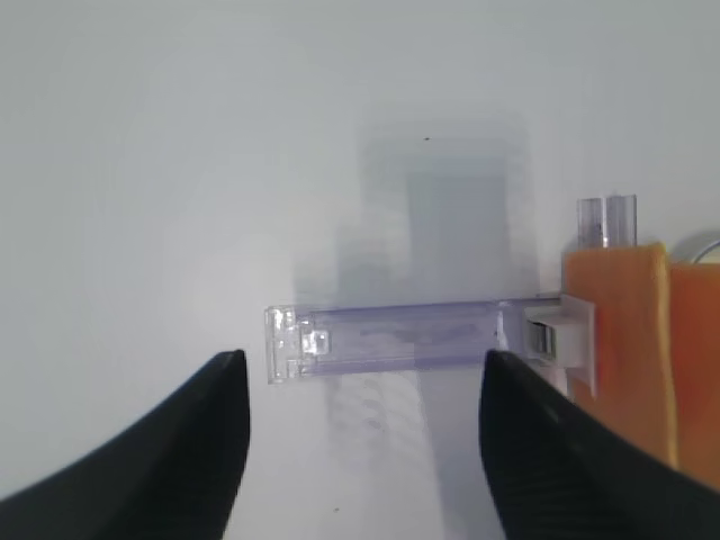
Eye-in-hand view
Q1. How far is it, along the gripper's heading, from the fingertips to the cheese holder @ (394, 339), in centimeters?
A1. roughly 14.6 centimeters

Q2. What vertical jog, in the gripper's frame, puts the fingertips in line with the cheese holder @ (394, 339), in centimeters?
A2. 8.0 centimeters down

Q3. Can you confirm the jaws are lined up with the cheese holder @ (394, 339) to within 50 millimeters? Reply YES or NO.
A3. NO

